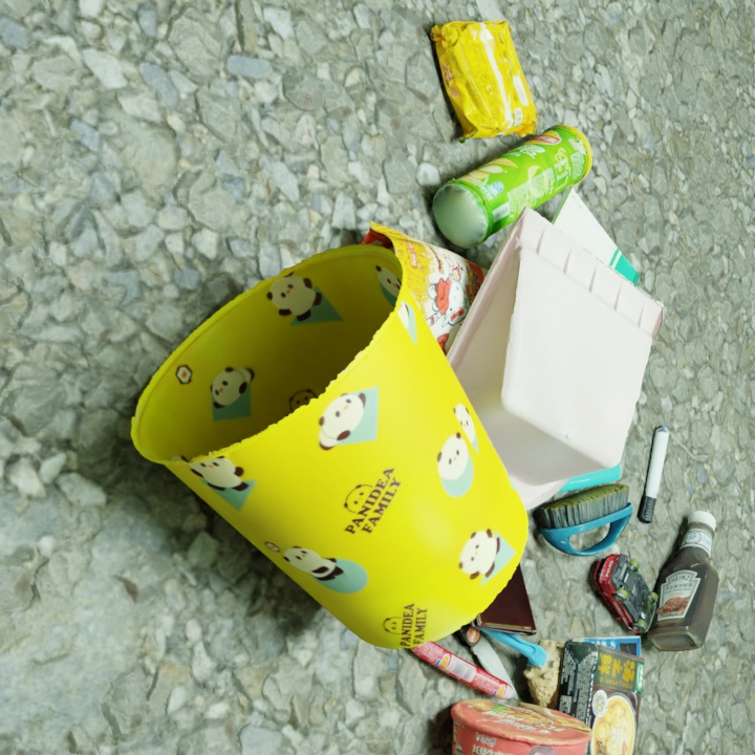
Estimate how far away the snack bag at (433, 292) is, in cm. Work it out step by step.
Opposite edges: (362, 241), (473, 298)
Physical span across the line of sight ≈ 12.4 cm
Span in pixels = √((473 − 362)² + (298 − 241)²) = 125 px
Focal length ≈ 960 px
Distance from the camera = focal length × physical span / span in pixels = 960 × 12.4 / 125 = 95.2 cm
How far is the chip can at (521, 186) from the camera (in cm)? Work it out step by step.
Opposite edges: (437, 228), (587, 138)
Physical span across the line of sight ≈ 18.8 cm
Span in pixels = √((587 − 437)² + (228 − 138)²) = 175 px
Distance from the camera = focal length × physical span / span in pixels = 960 × 18.8 / 175 = 103.1 cm
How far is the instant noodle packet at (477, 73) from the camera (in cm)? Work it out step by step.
Opposite edges: (466, 21), (501, 135)
Physical span across the line of sight ≈ 12.9 cm
Span in pixels = √((501 − 466)² + (135 − 21)²) = 119 px
Distance from the camera = focal length × physical span / span in pixels = 960 × 12.9 / 119 = 104.1 cm
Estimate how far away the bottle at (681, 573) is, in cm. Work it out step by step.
Opposite edges: (703, 510), (673, 650)
Physical span across the line of sight ≈ 18.2 cm
Span in pixels = √((703 − 673)² + (650 − 510)²) = 143 px
Distance from the camera = focal length × physical span / span in pixels = 960 × 18.2 / 143 = 122.2 cm
